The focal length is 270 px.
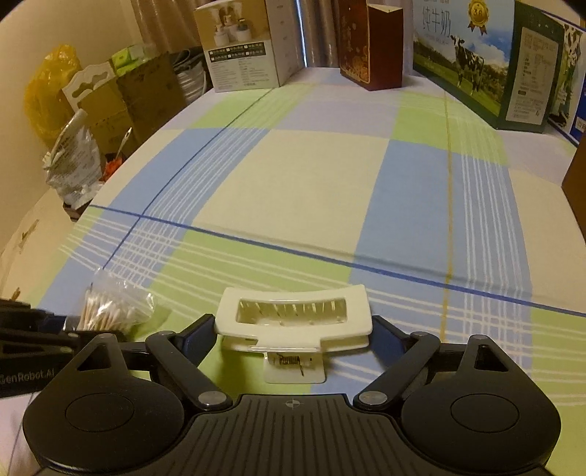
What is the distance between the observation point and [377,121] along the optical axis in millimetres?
302

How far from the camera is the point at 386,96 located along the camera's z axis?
34.8 cm

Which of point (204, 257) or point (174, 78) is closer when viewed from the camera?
point (204, 257)

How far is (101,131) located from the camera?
2.636ft

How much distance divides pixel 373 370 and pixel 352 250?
8.6 cm

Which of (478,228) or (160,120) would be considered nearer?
(478,228)

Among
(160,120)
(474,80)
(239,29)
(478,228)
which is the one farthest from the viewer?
(160,120)

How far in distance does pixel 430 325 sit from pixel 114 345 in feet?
0.540

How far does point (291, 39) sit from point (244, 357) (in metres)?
0.530

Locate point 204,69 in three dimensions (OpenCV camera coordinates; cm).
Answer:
(-44.8, -95.6, 113.7)

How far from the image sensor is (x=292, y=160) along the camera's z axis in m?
0.269

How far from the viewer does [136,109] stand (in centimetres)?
80.5

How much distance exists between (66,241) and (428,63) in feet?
2.105

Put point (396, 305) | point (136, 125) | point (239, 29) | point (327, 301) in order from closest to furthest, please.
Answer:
1. point (327, 301)
2. point (396, 305)
3. point (239, 29)
4. point (136, 125)

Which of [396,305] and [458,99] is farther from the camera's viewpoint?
[458,99]

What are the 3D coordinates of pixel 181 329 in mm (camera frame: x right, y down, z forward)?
(-75, 52, 174)

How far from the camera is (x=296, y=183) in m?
0.246

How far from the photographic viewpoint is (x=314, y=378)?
0.141 meters

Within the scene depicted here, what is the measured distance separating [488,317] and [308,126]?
28.2cm

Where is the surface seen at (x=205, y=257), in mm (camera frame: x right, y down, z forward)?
(-68, 3, 210)

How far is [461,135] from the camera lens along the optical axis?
0.269 meters

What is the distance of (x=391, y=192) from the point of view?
22.3 centimetres

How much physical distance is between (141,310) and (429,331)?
191mm
